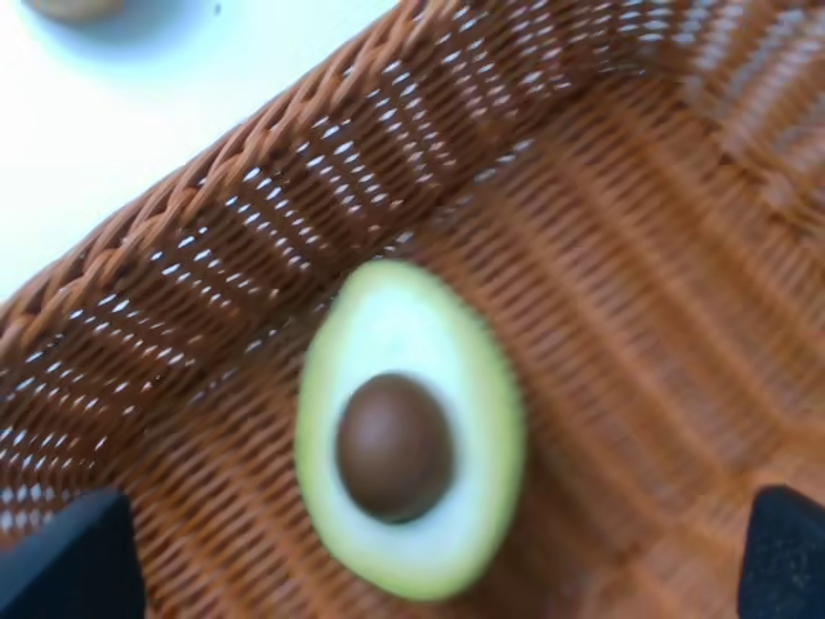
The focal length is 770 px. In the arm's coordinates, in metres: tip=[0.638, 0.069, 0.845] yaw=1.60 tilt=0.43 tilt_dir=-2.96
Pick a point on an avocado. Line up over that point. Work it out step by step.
Avocado: at (409, 444)
Spot straight below the gripper: (448, 450)
Gap right in the image ≈ -0.009 m
Gap up in the image ≈ 0.002 m
Image right, in the arm's axes = (cos(yaw), sin(yaw)) = (cos(1.60), sin(1.60)) = (-0.029, 1.000)
Image up, in the arm's axes = (-sin(yaw), cos(yaw)) = (-1.000, -0.029)
Move = gap right × image right + gap up × image up = -0.009 × (-0.029, 1.000) + 0.002 × (-1.000, -0.029) = (-0.002, -0.009) m
Goal = tip + move = (0.638, 0.069) + (-0.002, -0.009) = (0.636, 0.060) m
Length of the move = √((-0.002)² + (-0.009)²) = 0.009 m
Lined up before moving (within 0.02 m)? 0.009 < 0.02, so yes
